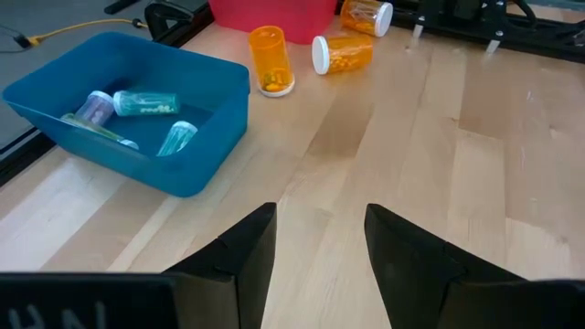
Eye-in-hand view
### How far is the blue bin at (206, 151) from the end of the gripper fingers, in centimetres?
16.7

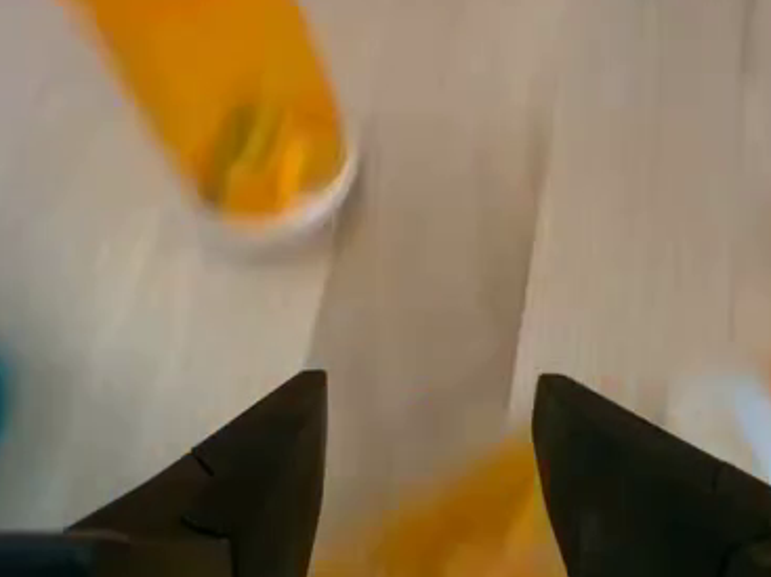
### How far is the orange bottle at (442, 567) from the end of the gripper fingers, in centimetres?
4.9

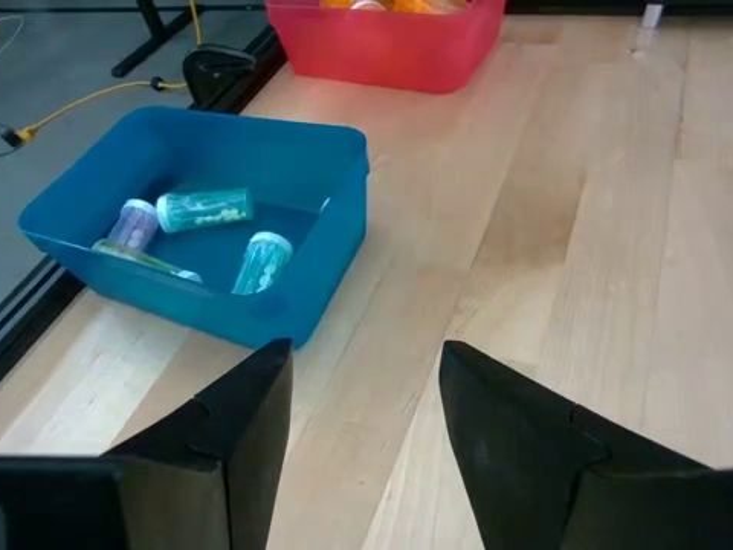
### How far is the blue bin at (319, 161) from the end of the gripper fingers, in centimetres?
22.2

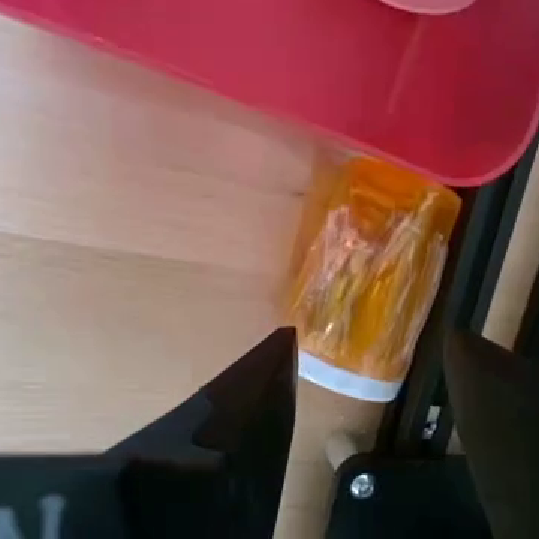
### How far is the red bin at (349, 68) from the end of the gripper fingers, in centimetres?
9.8

